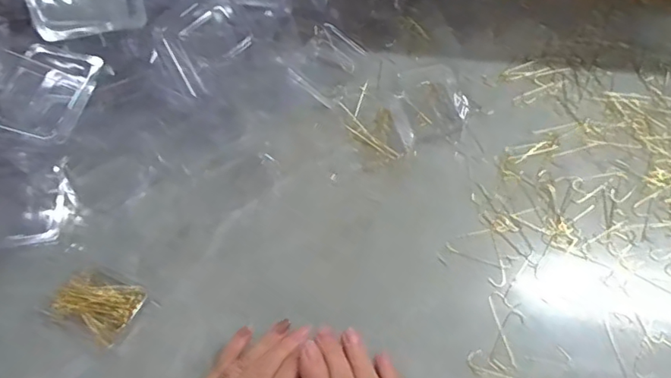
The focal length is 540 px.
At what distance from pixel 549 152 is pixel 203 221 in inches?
13.50

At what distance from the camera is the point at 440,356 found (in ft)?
1.385

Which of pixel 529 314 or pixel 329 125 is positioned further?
pixel 329 125

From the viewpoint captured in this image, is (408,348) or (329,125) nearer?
(408,348)

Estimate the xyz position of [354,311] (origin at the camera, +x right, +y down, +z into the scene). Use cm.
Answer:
(1.5, 10.2, 44.6)

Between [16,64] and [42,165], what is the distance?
3.74 inches

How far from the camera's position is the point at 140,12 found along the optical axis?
19.44 inches

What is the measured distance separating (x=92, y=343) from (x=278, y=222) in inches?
7.19

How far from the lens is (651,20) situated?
2.101 feet

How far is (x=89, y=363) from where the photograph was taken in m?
0.425

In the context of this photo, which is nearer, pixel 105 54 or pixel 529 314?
pixel 529 314

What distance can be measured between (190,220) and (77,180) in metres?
0.117

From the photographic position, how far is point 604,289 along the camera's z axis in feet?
1.494

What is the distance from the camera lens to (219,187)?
1.695ft

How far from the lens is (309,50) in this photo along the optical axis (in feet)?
1.914

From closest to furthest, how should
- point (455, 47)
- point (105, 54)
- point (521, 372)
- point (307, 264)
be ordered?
point (521, 372), point (307, 264), point (105, 54), point (455, 47)

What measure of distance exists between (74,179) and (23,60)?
115 mm

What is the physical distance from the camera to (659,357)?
42.4cm

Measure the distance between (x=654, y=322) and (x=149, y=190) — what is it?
0.457 meters

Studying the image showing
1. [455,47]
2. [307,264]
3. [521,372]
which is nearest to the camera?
[521,372]

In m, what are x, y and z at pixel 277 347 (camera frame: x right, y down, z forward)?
(-0.042, 0.116, 0.392)

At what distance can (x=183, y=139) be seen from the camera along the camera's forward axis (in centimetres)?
54.0

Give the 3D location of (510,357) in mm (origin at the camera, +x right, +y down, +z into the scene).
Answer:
(138, 133, 423)
